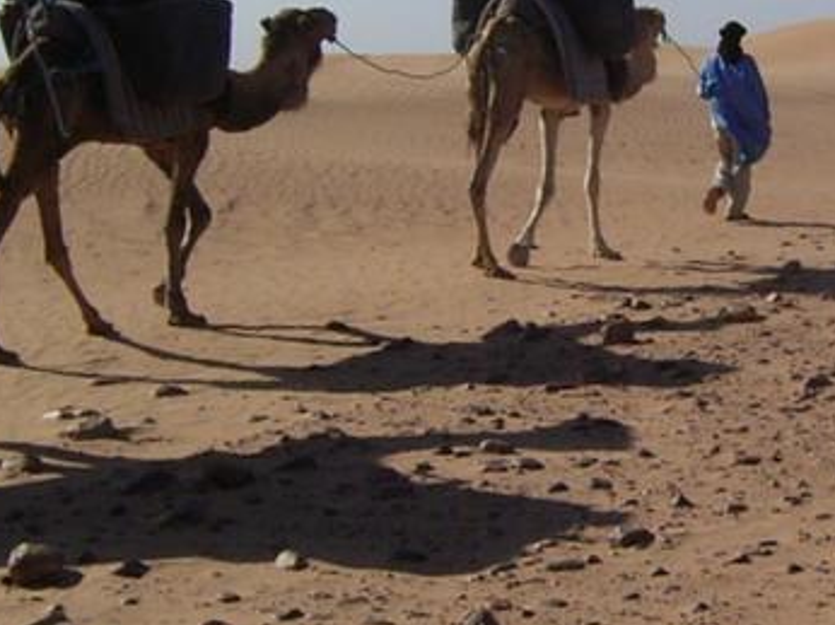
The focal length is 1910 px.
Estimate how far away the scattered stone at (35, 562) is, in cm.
679.7
